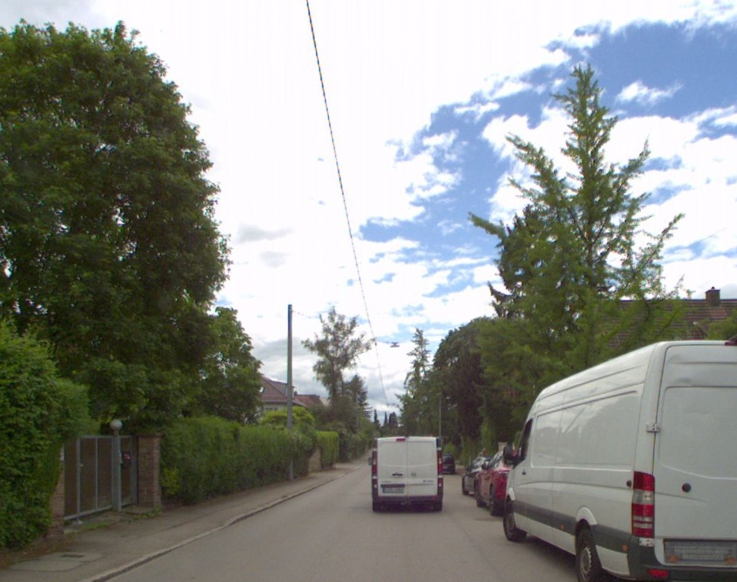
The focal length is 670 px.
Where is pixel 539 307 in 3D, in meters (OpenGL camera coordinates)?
(6.09, -0.61, -24.26)

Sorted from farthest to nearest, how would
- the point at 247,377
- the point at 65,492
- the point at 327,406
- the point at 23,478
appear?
the point at 327,406
the point at 247,377
the point at 65,492
the point at 23,478

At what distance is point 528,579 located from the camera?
293 inches

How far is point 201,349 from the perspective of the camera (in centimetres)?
1839

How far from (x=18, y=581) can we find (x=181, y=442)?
8.91 metres

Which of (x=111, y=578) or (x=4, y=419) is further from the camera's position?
(x=4, y=419)

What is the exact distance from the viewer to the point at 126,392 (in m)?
14.9

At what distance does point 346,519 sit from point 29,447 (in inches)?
279

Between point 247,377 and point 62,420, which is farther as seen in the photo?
point 247,377

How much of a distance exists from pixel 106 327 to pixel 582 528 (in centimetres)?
1206

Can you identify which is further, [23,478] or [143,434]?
[143,434]

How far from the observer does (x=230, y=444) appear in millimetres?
21348

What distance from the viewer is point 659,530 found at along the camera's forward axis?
560 centimetres

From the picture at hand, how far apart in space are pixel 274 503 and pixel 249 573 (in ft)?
40.4

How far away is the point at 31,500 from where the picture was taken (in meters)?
10.00

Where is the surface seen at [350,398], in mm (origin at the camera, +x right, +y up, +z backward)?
(-2163, -12581, -78800)

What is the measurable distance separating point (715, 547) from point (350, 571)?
442 centimetres

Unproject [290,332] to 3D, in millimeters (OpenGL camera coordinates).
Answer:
(-4064, -2221, -35806)

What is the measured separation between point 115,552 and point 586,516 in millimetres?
7181

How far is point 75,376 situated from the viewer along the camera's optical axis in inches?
545

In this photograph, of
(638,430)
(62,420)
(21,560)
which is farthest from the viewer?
(62,420)

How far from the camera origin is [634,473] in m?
5.92

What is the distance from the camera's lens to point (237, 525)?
1447 centimetres
